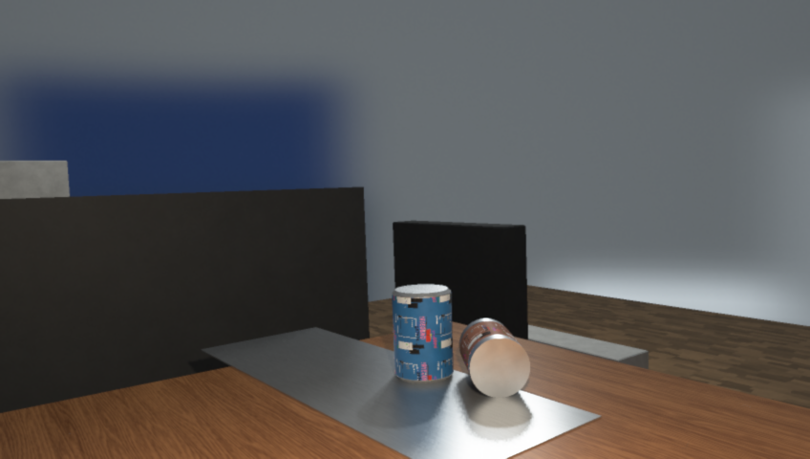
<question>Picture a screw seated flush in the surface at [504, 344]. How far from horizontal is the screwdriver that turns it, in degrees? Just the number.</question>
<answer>1</answer>
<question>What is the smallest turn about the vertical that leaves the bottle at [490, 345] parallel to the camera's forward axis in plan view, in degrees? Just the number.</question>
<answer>2</answer>
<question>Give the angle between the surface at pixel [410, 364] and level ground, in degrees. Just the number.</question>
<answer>90</answer>
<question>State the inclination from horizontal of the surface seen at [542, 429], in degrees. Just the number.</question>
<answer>0</answer>
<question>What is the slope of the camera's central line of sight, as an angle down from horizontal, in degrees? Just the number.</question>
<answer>4</answer>
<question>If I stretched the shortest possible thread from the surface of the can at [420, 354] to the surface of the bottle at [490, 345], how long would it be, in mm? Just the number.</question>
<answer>9</answer>
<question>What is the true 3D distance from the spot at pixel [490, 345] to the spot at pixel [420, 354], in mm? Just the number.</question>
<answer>97</answer>
